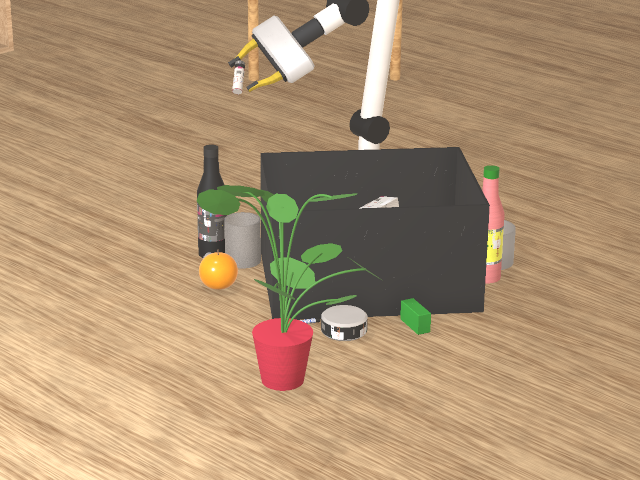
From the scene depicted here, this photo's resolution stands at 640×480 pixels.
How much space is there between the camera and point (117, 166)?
3.646 m

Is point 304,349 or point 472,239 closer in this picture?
point 304,349

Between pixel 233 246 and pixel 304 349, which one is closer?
pixel 304 349

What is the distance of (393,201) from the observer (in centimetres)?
311.8

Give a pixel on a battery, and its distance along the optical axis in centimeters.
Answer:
[238, 77], 327.3 centimeters

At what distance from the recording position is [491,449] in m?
2.535

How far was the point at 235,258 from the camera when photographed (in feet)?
10.309

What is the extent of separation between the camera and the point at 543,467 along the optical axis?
248.7 cm

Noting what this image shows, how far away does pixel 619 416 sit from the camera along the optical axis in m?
2.633

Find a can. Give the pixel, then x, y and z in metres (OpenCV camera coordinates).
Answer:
[344, 323], at (0.044, 0.151, 2.857)

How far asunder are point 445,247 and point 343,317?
23.1 cm

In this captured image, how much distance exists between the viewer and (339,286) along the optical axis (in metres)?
2.926

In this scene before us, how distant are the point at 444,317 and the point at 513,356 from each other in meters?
0.189

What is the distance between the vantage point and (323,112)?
157.34 inches

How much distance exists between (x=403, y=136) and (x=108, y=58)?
3.264 ft

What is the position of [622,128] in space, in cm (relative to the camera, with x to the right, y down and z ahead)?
(74.9, -27.6, 390.7)

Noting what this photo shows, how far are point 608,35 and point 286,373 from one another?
2.301 m

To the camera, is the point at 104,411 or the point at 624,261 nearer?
the point at 104,411

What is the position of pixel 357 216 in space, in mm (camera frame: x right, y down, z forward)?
(68, -43, 2872)
